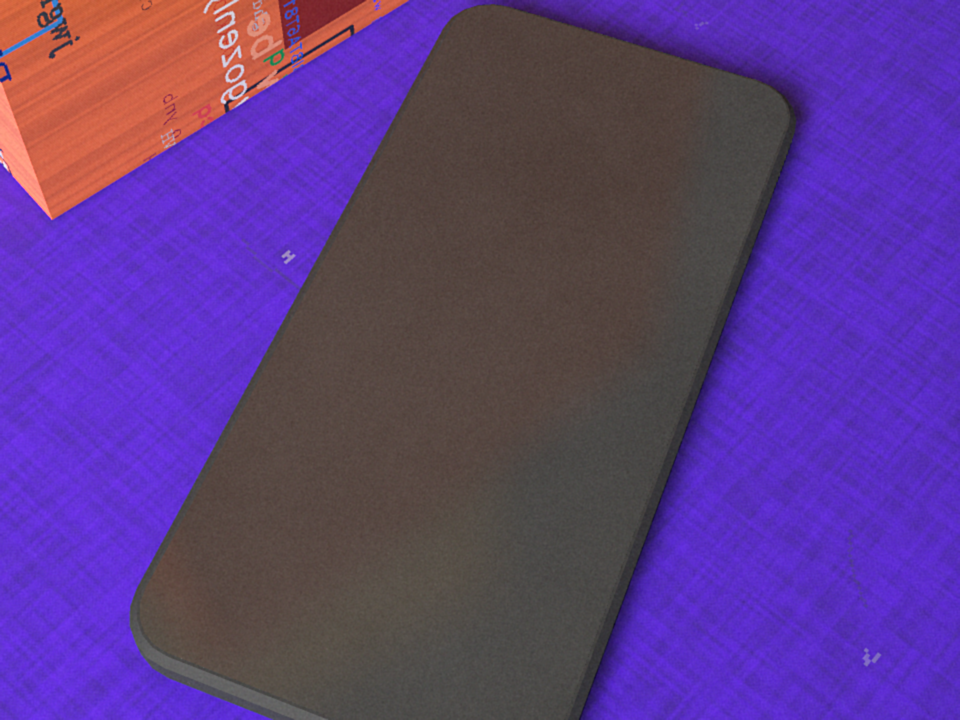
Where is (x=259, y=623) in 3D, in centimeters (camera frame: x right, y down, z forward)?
(-3.6, 4.3, 25.3)

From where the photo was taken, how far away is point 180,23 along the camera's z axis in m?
0.29

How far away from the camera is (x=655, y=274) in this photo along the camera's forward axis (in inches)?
11.43

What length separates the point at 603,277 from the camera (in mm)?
290

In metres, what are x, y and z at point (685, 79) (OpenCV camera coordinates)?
(0.042, -0.057, 0.315)

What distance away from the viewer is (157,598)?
0.837 ft

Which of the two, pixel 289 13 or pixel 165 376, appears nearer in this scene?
pixel 165 376

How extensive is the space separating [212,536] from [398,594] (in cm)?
3.3

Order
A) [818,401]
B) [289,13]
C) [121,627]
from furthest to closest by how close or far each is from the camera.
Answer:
[289,13]
[818,401]
[121,627]

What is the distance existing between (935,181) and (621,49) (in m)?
0.07

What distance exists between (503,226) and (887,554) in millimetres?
93

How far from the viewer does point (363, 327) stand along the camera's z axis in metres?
0.28

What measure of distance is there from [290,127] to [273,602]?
0.11 m

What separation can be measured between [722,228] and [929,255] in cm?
4.3

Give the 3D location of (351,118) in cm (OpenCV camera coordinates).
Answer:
(-2.7, -5.0, 32.0)

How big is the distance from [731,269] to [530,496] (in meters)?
0.06

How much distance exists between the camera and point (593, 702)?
0.26m

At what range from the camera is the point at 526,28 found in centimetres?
32.2

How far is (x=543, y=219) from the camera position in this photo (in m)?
0.30

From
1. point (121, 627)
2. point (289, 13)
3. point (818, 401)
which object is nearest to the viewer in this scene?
point (121, 627)

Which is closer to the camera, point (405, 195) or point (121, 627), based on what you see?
point (121, 627)

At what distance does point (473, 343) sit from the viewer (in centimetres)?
28.2
